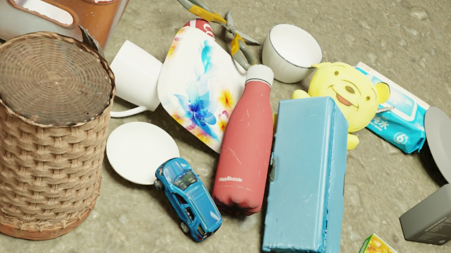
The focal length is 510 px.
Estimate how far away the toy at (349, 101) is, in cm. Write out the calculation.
Opposite edges: (312, 65), (376, 112)
Real size across the view: about 13.7 cm
Size in pixels = sqrt((376 - 312)^2 + (112 - 65)^2) = 79 px
Depth = focal length * real size / size in pixels = 510 * 13.7 / 79 = 88.4 cm
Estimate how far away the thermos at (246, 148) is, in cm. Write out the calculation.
Opposite edges: (263, 65), (233, 212)
Real size across the view: about 22.6 cm
Size in pixels = sqrt((263 - 233)^2 + (212 - 65)^2) = 150 px
Depth = focal length * real size / size in pixels = 510 * 22.6 / 150 = 76.8 cm
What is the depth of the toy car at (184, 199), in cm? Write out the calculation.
Opposite edges: (164, 161), (210, 236)
Real size across the view: about 11.8 cm
Size in pixels = sqrt((210 - 164)^2 + (236 - 161)^2) = 88 px
Depth = focal length * real size / size in pixels = 510 * 11.8 / 88 = 68.4 cm
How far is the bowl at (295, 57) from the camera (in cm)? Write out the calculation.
Opposite edges: (261, 54), (322, 54)
Real size across the view: about 11.5 cm
Size in pixels = 322 - 261 = 61 px
Depth = focal length * real size / size in pixels = 510 * 11.5 / 61 = 96.1 cm
